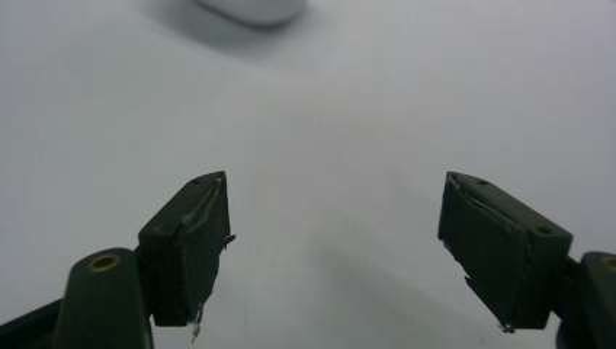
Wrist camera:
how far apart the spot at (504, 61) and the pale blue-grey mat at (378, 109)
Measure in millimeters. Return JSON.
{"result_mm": 113}
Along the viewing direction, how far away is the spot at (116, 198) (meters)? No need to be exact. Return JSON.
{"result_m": 0.17}
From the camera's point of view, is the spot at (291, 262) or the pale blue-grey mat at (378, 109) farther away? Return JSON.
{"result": "pale blue-grey mat at (378, 109)"}
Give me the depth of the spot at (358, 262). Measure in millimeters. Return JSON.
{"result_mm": 151}
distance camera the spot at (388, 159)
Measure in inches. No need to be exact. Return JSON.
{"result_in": 7}
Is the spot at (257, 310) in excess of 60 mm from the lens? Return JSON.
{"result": true}
